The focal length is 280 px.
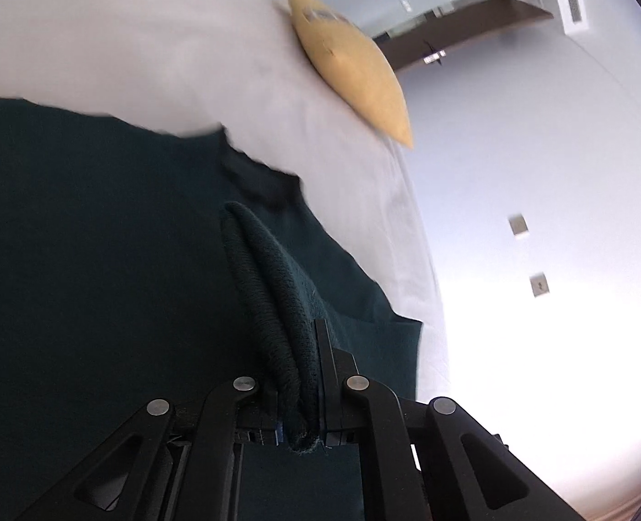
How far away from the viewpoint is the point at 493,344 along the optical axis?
1.42 metres

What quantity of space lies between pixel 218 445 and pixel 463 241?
72.75 inches

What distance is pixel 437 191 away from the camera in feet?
5.86

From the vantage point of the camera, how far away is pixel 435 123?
1.86m

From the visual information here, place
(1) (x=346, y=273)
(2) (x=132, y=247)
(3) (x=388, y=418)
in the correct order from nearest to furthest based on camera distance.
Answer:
(3) (x=388, y=418)
(2) (x=132, y=247)
(1) (x=346, y=273)

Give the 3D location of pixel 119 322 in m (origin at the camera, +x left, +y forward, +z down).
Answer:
(0.121, 0.139, 0.038)

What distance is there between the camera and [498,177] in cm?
154.2

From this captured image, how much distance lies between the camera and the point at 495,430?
4.127 ft

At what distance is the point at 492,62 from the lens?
1583 millimetres

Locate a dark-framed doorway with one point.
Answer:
(445, 11)

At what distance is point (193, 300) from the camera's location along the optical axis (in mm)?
183

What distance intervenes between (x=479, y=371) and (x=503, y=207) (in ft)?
3.30

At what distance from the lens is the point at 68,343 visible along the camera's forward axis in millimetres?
108

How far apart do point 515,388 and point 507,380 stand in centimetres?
7.6

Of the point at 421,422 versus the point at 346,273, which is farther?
the point at 346,273

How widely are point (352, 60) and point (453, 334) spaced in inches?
61.61

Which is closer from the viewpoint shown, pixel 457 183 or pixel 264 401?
pixel 264 401

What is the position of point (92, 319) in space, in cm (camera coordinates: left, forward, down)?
(13.3, 12.5, 3.5)
